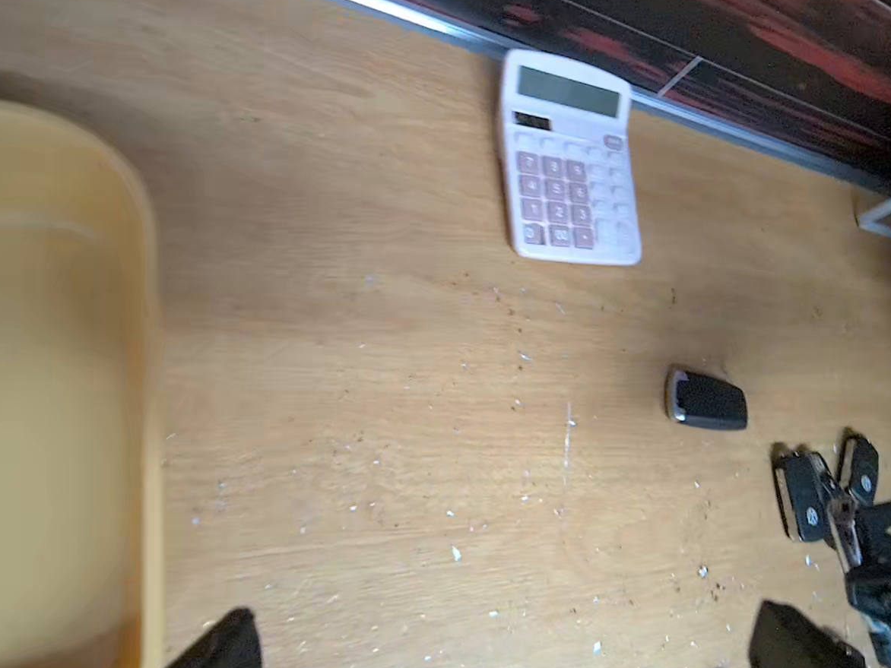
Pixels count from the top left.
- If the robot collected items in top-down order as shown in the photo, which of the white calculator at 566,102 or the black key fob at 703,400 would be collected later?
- the black key fob
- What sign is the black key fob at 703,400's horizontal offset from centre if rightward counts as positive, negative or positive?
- positive
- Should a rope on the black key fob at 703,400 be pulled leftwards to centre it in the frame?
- yes
